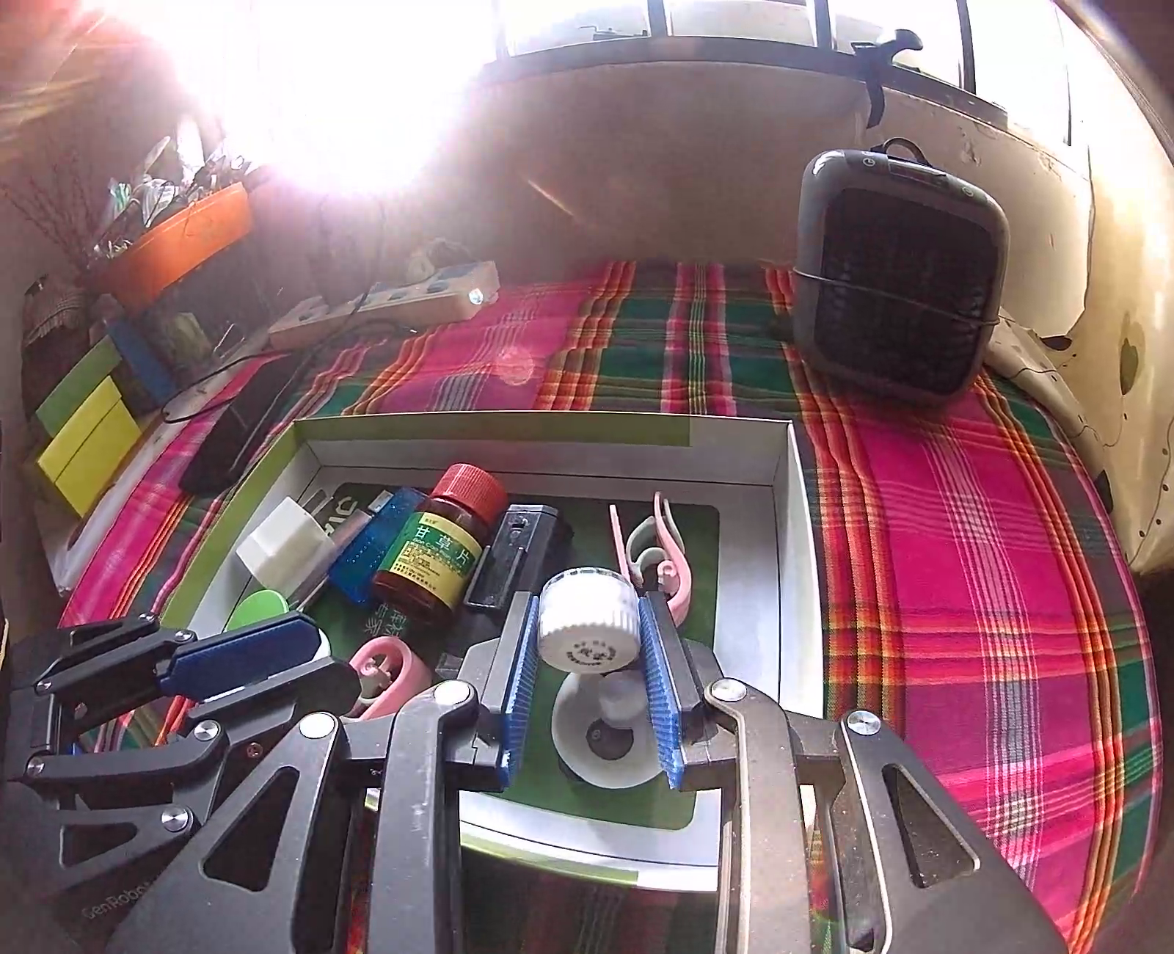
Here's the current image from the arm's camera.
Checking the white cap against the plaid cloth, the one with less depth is the white cap.
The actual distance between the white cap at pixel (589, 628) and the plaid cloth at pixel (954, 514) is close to 18 centimeters.
